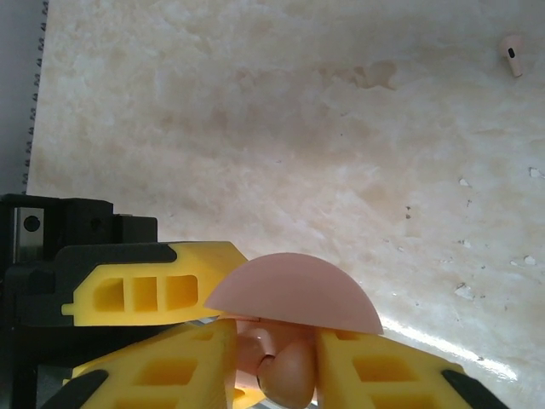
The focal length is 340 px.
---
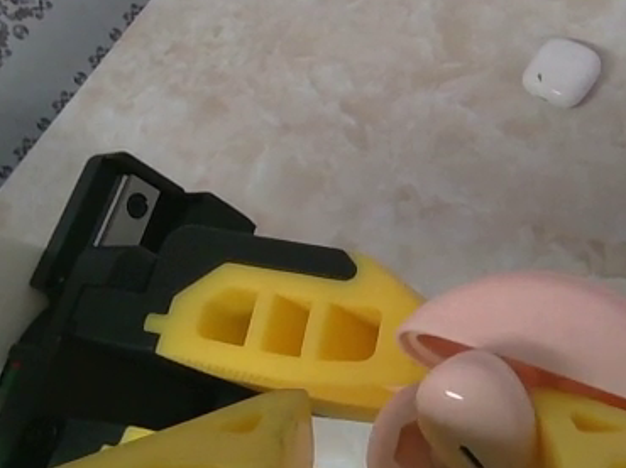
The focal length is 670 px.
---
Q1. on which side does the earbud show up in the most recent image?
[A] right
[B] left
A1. A

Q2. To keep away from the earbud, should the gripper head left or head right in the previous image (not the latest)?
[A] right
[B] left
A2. B

